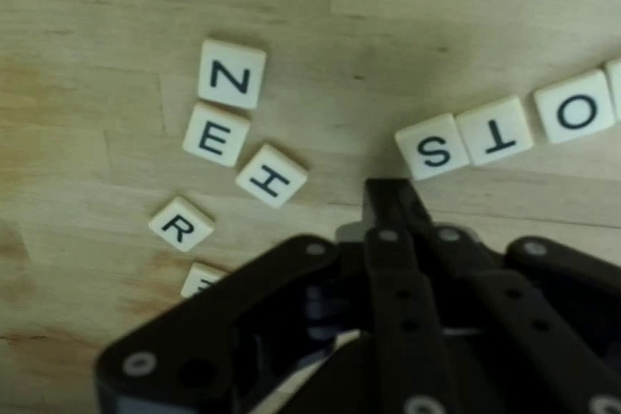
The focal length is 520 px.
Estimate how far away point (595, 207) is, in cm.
17.3
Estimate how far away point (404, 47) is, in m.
0.150
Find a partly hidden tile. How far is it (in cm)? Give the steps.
Position in the image: (430, 145)
Edge pixels: (404, 158), (460, 137)
Size in pixels = √((460 − 404)² + (158 − 137)²) = 60 px
Real size ≈ 1.8 cm
Depth = focal length × real size ÷ size in pixels = 520 × 1.8 ÷ 60 = 15.6 cm
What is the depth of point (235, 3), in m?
0.148
